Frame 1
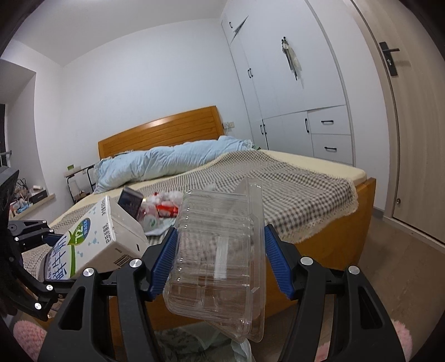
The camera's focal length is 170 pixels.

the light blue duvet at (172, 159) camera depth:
1.17m.
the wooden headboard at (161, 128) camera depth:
2.12m.
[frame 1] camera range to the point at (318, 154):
1.27m.
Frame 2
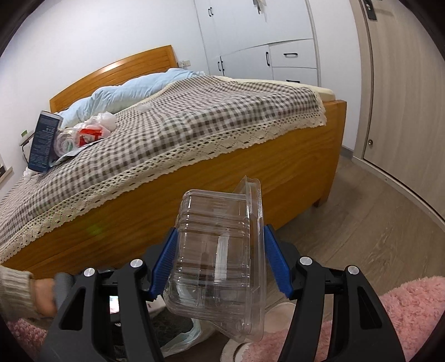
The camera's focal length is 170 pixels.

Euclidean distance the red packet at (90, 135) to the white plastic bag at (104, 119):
0.06m.
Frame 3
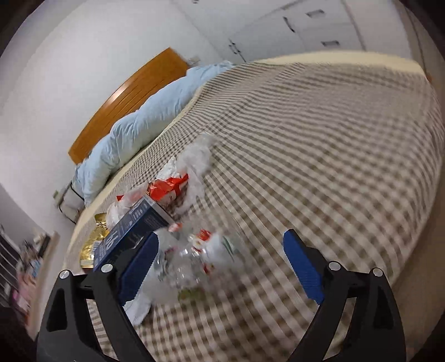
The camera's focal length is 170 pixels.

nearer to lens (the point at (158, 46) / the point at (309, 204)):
The point at (309, 204).
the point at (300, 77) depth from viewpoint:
0.31m.
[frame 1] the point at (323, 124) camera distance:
1.08m.
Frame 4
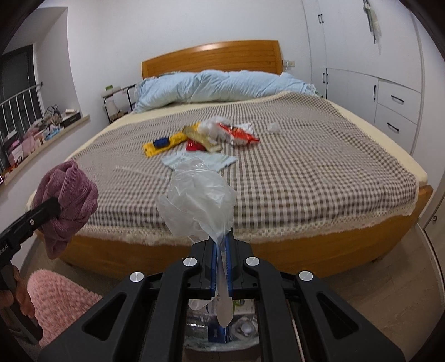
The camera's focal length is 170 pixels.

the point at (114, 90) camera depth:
1.64m.
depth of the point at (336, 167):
0.32m.
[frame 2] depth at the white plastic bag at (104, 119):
0.37m.
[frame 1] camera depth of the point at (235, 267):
0.09m.
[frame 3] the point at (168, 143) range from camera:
0.58m.
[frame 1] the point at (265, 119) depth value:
1.94m.
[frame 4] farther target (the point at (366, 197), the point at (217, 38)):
The point at (217, 38).
